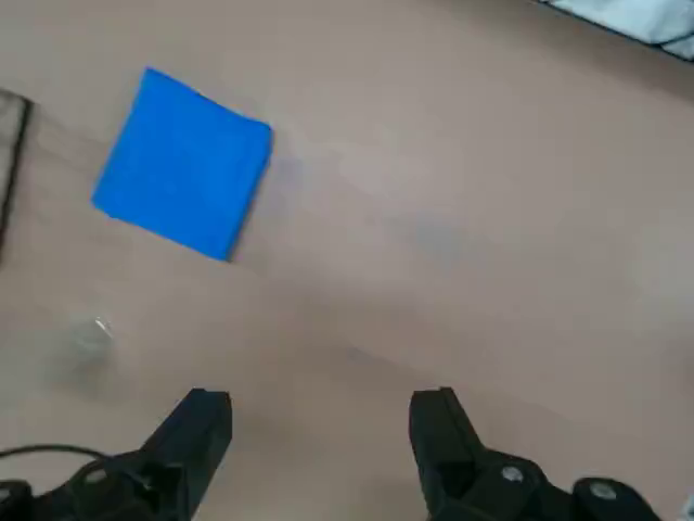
> dist the spot at (492, 375) to the spot at (310, 274) (cm)?
About 29.0cm.
> depth of the spot at (287, 410)
Give it in cm.
About 58.8cm.
> what depth is the spot at (583, 163) at
Give it in cm.
About 55.5cm.
